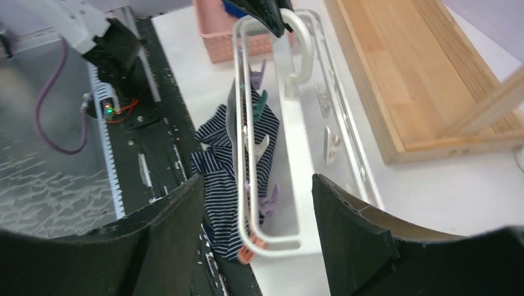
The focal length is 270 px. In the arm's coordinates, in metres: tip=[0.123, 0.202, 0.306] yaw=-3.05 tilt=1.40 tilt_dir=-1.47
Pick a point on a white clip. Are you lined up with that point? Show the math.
White clip: pixel (332, 140)
Where the gripper would land if it went straight down: (261, 226)
Error right in the picture ≈ 0.084 m
Error up in the picture ≈ 0.111 m
Picture right, in the arm's axes = (cos(yaw), sin(yaw)) = (cos(-3.05), sin(-3.05)) = (-0.996, -0.091)
Picture up, in the arm's axes = (-sin(yaw), cos(yaw)) = (0.091, -0.996)
Move = error right × picture right + error up × picture up = 0.084 × (-0.996, -0.091) + 0.111 × (0.091, -0.996) = (-0.074, -0.118) m
New position = tip + move = (0.123, 0.202) + (-0.074, -0.118) = (0.049, 0.084) m
Distance to move = √((-0.074)² + (-0.118)²) = 0.139 m
Lined up (within 0.02 m)? 0.139 ≥ 0.02, so no
